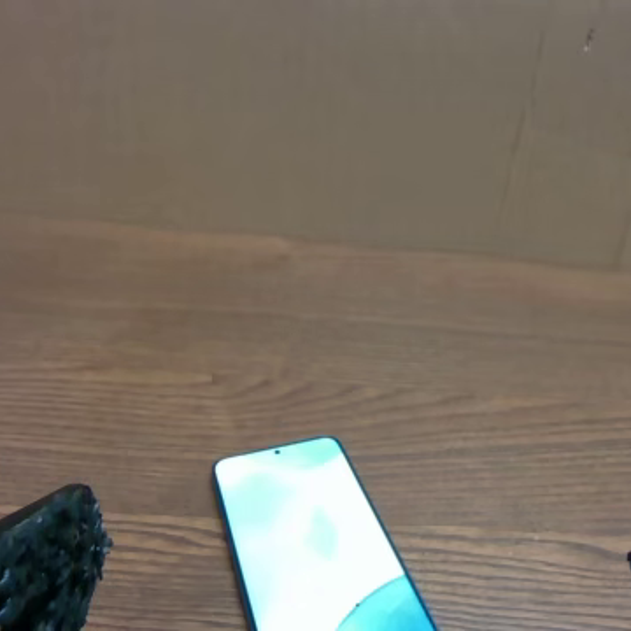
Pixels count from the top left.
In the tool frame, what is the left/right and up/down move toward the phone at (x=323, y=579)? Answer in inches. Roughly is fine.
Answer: left: 1 in / down: 6 in
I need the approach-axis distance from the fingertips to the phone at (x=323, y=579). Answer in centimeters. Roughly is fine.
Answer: 11 cm
